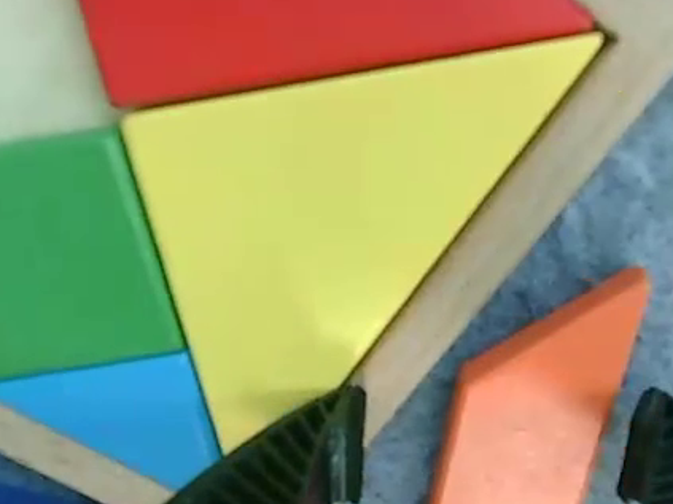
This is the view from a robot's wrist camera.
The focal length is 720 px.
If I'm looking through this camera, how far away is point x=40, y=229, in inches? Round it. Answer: The depth is 4 in.
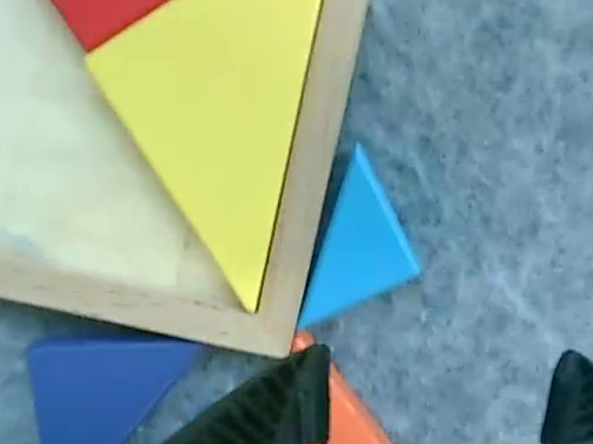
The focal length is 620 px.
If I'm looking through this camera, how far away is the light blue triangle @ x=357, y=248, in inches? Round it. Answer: The depth is 6 in.
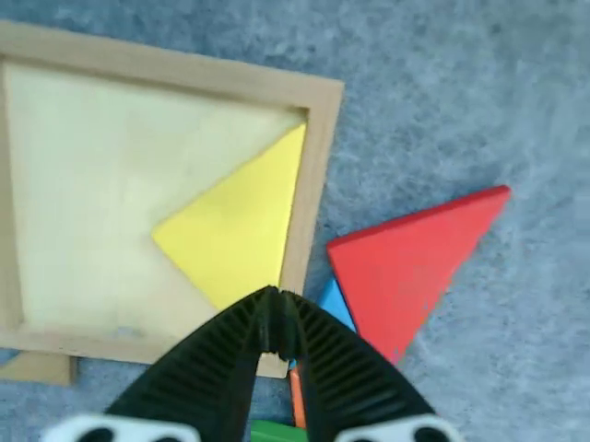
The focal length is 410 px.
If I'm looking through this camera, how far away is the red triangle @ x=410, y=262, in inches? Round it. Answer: The depth is 6 in.
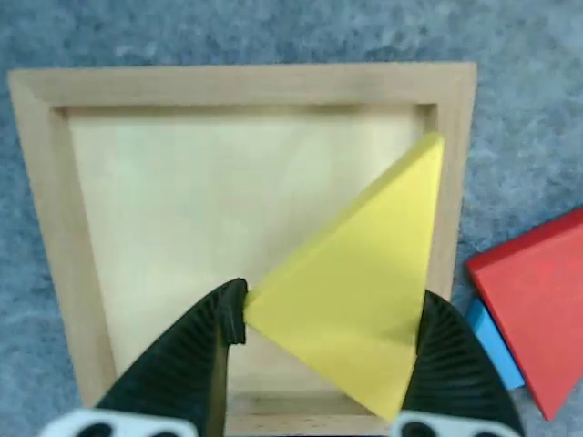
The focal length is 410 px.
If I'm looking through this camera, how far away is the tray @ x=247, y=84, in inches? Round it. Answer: The depth is 4 in.
